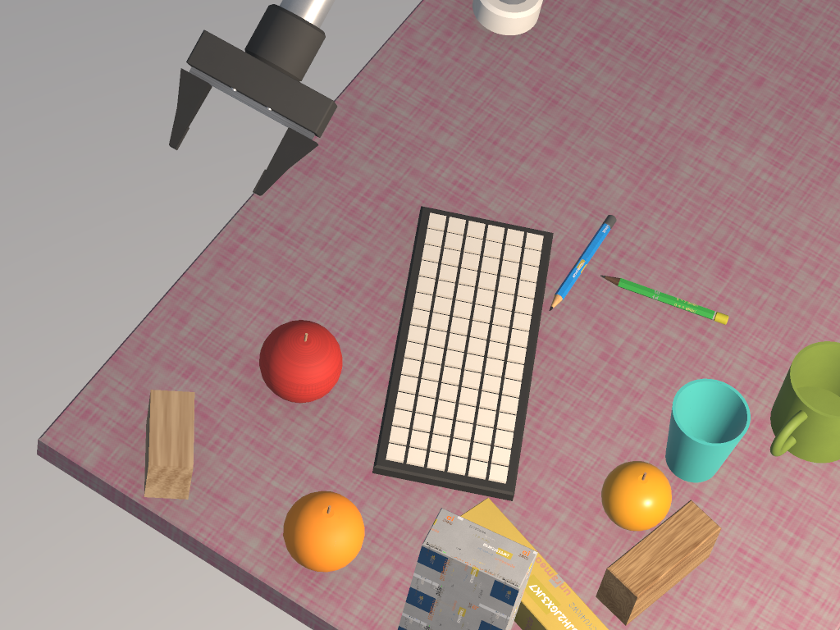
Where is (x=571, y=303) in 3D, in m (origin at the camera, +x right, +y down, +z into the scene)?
(0.144, -0.011, 2.972)

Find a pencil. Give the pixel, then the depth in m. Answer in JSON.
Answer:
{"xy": [668, 299], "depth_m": 2.981}

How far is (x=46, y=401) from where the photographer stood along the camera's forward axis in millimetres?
3569

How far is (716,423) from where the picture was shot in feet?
9.45

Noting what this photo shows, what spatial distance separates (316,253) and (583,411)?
297 millimetres

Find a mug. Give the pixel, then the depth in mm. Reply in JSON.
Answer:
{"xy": [810, 406], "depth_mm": 2850}

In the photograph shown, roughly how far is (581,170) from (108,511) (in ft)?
2.50

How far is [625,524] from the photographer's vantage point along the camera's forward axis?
2809mm

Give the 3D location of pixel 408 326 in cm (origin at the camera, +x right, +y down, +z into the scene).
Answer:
(-1.1, 1.0, 291.3)

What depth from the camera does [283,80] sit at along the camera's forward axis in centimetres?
263.0

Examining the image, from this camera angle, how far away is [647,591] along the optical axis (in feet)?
9.02

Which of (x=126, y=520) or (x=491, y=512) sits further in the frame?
(x=126, y=520)

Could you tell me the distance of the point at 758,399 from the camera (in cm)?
294.0

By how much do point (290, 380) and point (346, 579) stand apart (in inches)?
7.45

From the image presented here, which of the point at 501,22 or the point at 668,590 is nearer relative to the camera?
the point at 668,590

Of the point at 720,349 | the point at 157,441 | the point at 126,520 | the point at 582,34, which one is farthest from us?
the point at 126,520

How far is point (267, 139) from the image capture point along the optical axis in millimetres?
3825

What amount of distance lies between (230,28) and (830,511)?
1.32m

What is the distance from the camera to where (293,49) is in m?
2.63
